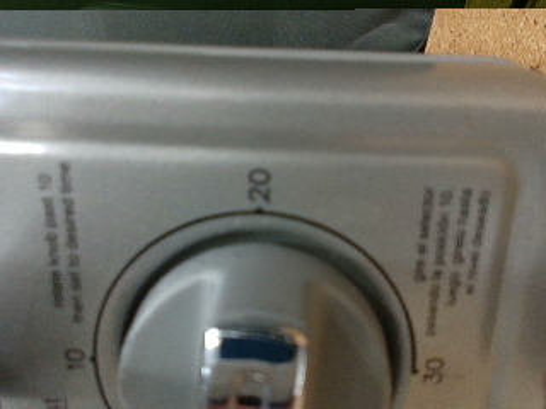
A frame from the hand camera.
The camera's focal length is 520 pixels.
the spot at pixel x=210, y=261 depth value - 6 centimetres.
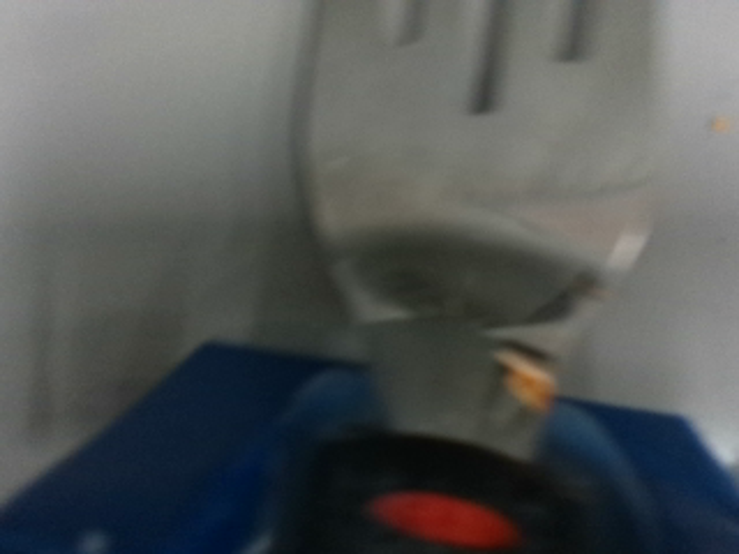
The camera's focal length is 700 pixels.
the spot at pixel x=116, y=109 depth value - 10 centimetres.
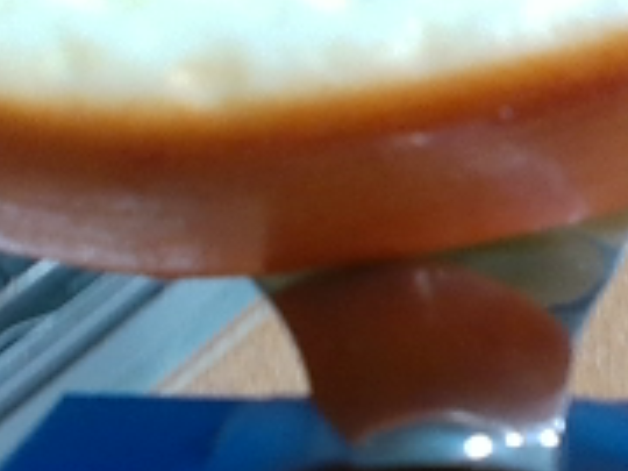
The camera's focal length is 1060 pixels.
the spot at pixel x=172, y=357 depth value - 37 centimetres.
